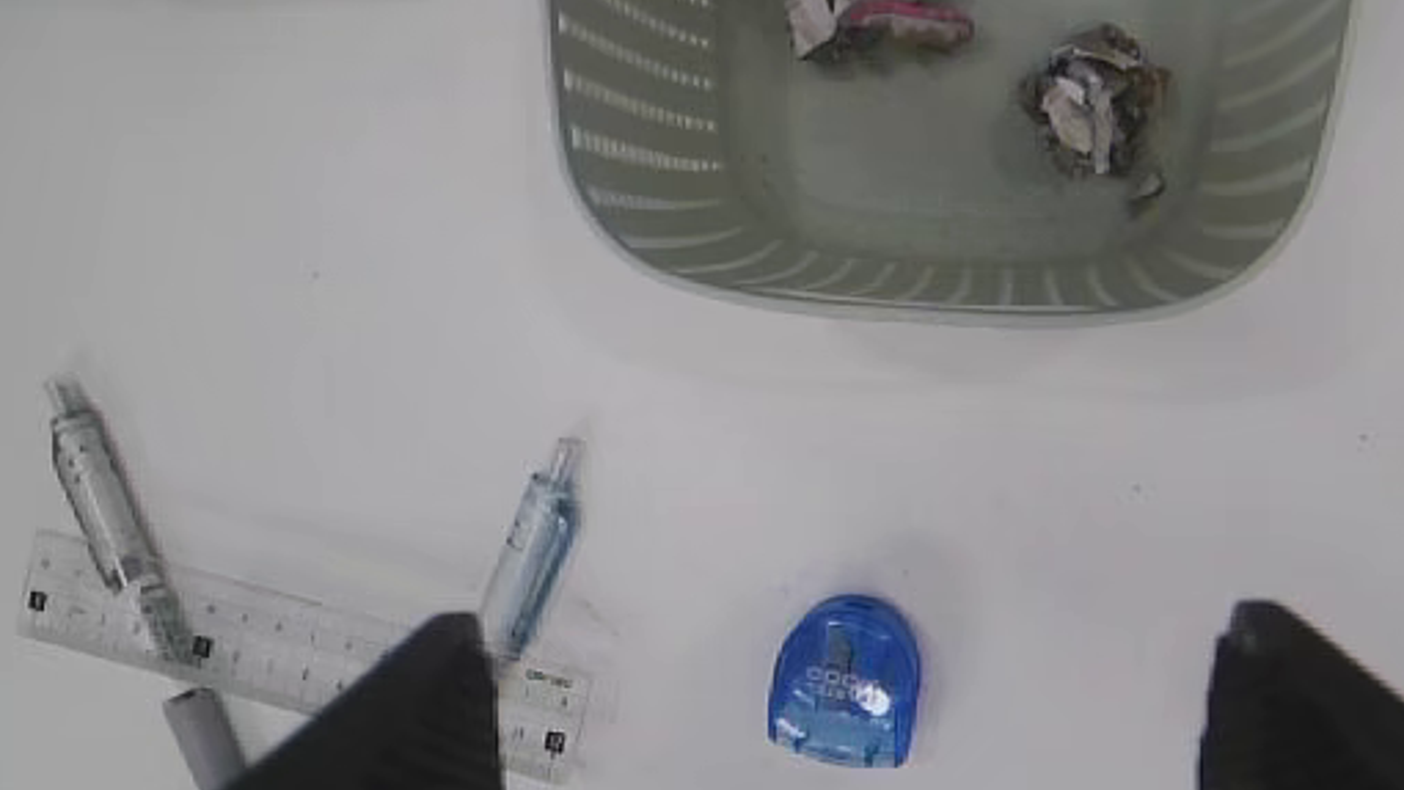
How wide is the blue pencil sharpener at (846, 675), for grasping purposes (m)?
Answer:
0.035 m
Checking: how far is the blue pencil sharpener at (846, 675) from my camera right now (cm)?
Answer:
33.2 cm
